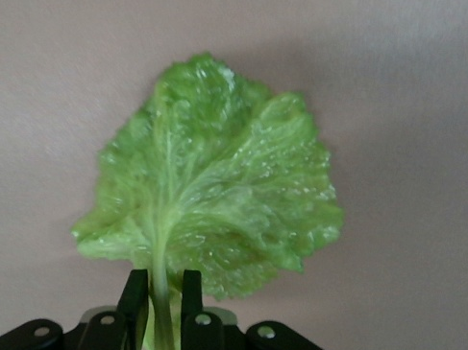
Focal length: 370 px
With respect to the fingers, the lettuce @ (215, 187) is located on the right.
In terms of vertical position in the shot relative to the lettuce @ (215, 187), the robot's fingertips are further down.
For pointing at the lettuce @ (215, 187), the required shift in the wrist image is up.
